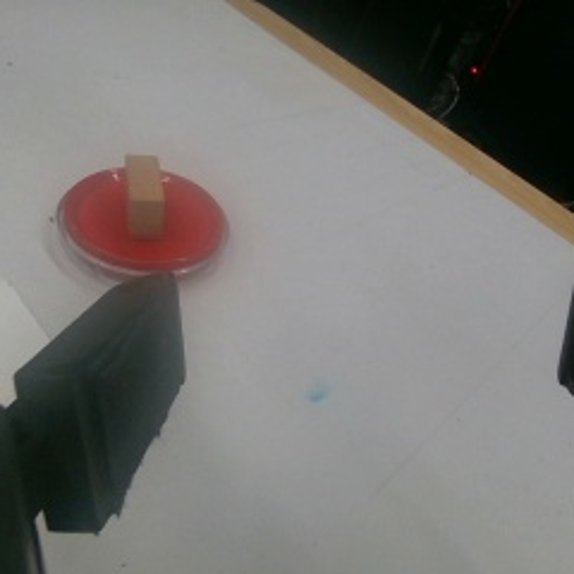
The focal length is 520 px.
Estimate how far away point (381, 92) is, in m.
0.558
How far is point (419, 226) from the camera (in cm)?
35.3
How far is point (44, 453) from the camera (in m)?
0.064
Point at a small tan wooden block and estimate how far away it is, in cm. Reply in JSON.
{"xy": [147, 199], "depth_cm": 22.7}
